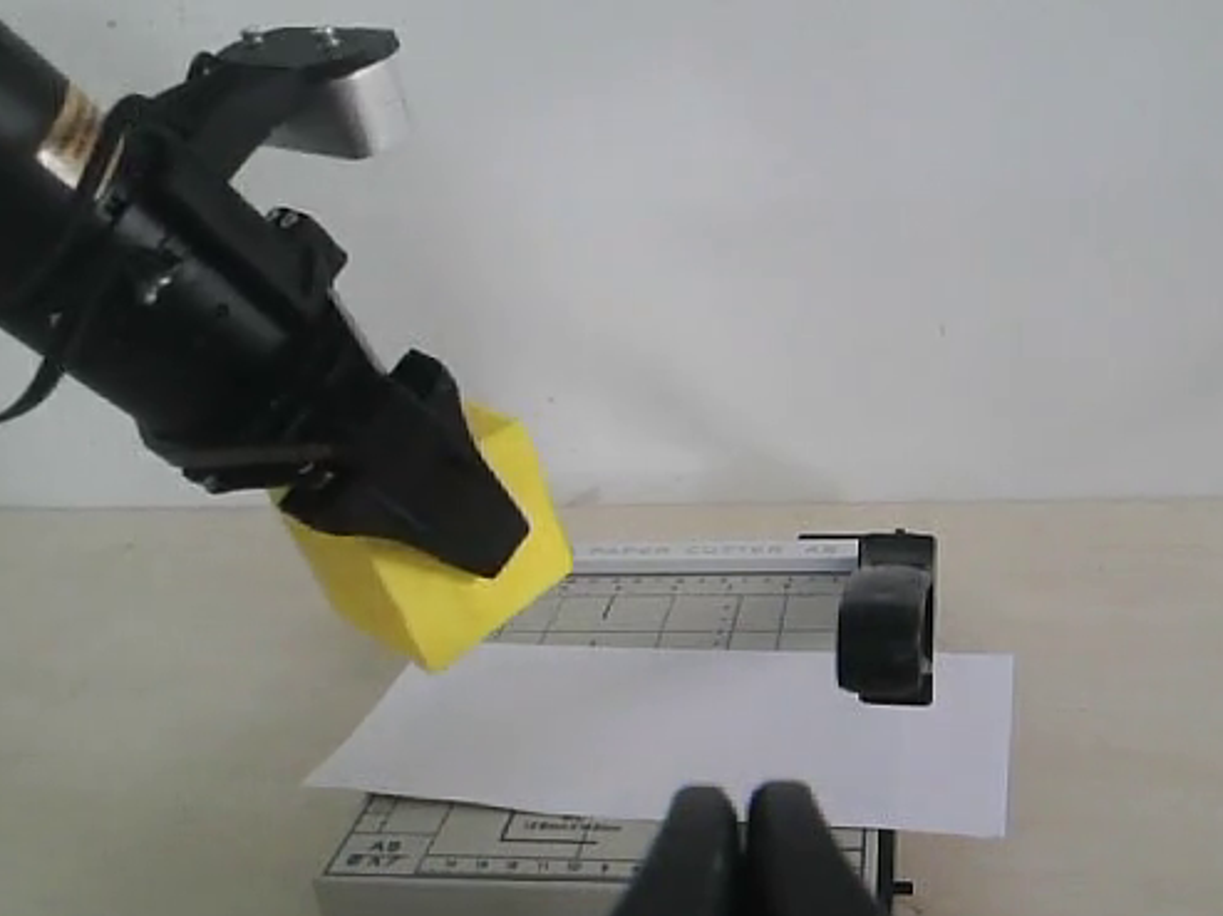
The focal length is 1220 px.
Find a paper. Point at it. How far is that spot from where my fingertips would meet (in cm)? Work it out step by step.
Where the fingertips would meet: at (742, 868), depth ≈ 12.0 cm
Paper: at (556, 731), depth ≈ 45.3 cm
Ahead = object depth - fingertip depth = 45.3 - 12.0 = 33.3 cm
Right of the fingertips ≈ -7.0 cm
Down from the fingertips ≈ 3.8 cm
Straight-line distance = √(ahead² + right² + down²) = √(33.3² + (-7.0)² + 3.8²) = 34.2 cm
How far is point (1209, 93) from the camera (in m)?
0.585
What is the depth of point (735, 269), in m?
0.658
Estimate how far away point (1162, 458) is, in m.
0.674
